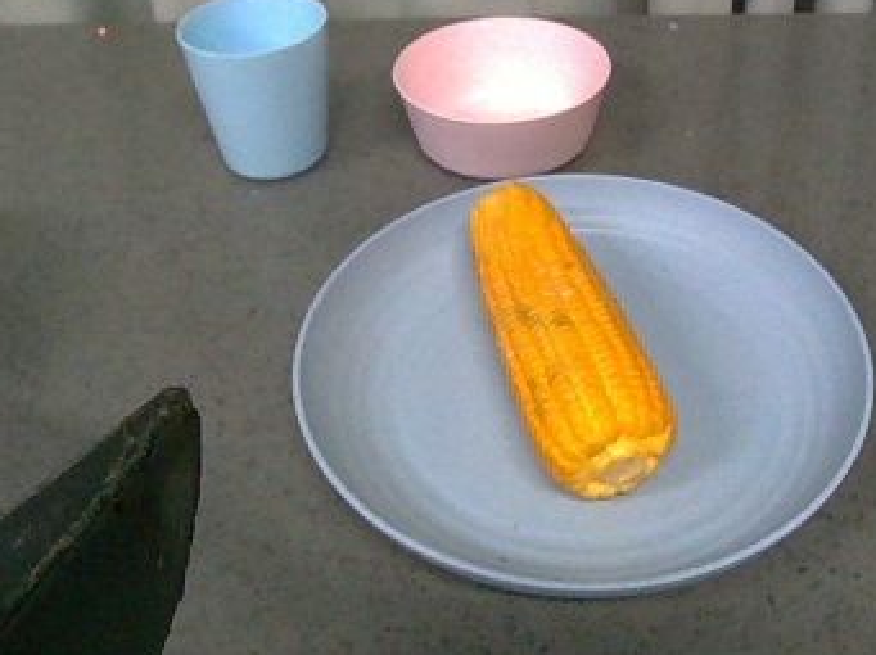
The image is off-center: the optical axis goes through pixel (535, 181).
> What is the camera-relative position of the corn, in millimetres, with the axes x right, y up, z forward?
(21, -76, 353)
